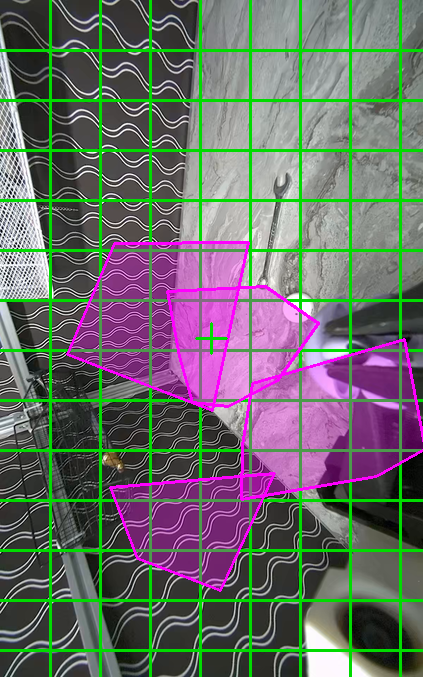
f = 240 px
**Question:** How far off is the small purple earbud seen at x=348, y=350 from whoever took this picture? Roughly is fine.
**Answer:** Roughly 9 cm.

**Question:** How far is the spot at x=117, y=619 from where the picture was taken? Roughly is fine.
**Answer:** Looks like 37 cm.

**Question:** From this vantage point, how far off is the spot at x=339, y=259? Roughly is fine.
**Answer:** Looks like 34 cm.

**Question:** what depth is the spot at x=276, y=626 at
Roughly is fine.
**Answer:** Depth: 39 cm.

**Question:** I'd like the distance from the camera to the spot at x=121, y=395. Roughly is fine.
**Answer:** Approximately 78 cm.

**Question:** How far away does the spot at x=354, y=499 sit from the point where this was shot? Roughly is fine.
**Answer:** I'd estimate 13 cm.

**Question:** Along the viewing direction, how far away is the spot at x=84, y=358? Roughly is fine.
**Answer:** That's 69 cm.

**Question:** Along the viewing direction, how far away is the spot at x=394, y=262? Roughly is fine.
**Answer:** That's 29 cm.

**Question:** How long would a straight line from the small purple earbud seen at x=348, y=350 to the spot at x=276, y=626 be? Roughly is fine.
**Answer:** Roughly 54 cm.

